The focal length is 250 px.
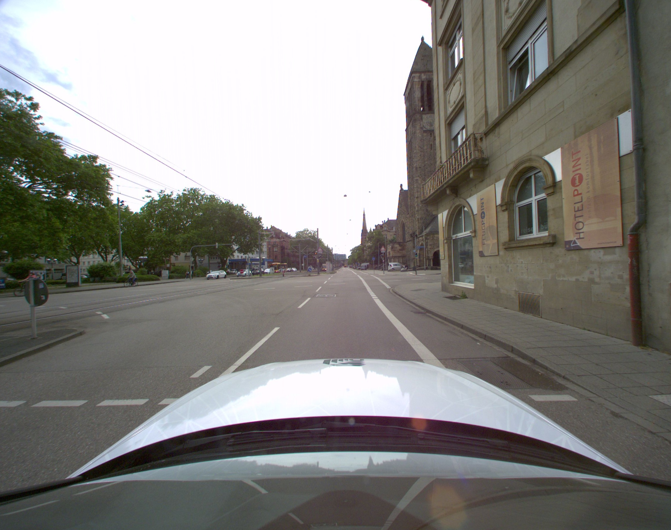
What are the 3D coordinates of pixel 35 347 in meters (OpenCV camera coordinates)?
(-5.85, 1.60, 4.83)

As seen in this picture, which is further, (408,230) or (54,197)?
(408,230)

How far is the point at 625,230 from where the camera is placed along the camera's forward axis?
4189mm

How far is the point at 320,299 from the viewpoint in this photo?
1202 centimetres

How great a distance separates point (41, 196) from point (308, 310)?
34.8 meters

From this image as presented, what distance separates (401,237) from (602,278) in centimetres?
6563

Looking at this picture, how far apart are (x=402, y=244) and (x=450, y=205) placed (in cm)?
5225

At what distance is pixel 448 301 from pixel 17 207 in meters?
32.0

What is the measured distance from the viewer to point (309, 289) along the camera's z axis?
16677mm

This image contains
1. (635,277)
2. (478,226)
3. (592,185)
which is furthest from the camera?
(478,226)

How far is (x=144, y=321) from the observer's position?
24.9ft

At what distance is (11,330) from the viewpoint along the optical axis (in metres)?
6.67

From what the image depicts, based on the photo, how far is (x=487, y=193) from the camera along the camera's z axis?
26.9 feet

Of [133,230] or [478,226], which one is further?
[133,230]

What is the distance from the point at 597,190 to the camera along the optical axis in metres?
4.69

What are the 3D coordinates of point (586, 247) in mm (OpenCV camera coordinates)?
(4849, -317, 4950)

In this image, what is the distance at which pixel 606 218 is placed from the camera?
455 cm

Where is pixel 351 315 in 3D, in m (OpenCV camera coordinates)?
(0.35, 1.64, 7.97)

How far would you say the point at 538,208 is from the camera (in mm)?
6497

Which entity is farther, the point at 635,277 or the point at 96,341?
the point at 96,341

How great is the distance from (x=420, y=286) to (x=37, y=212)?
30555 mm

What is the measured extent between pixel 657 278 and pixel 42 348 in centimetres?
1068

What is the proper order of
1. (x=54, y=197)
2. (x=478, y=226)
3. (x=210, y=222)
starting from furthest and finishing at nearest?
(x=210, y=222) > (x=54, y=197) > (x=478, y=226)
